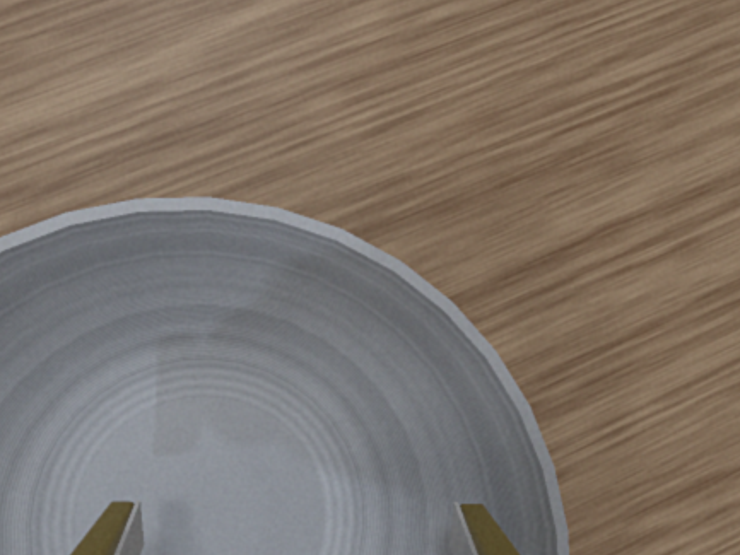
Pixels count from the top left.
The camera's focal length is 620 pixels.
| the surface at (163, 125) depth estimate | 20 cm |
| measured depth of the bowl at (183, 403) | 19 cm |
| the surface at (29, 53) depth | 19 cm |
| distance the bowl at (183, 403) to the surface at (163, 125) | 9 cm |
| more distant: the surface at (12, 487) or the surface at (349, 540) | The surface at (349, 540) |
